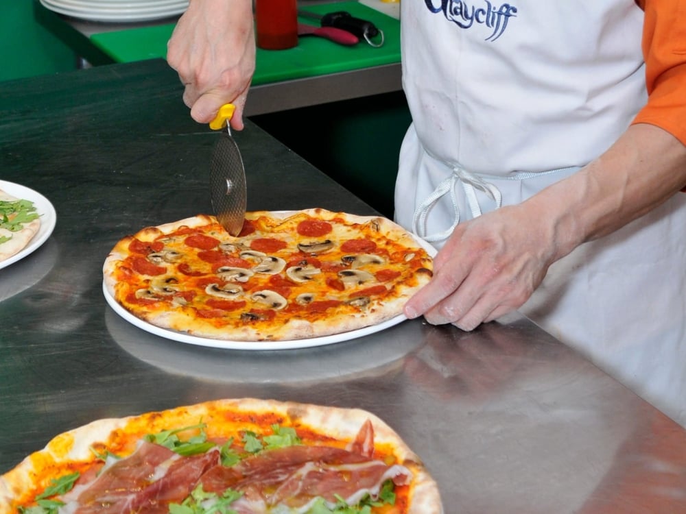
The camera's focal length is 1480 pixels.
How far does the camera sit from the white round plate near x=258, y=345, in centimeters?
around 131.4 cm
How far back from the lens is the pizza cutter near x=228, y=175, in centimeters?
around 153.1 cm
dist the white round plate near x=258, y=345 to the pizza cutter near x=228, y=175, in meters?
around 0.276 m
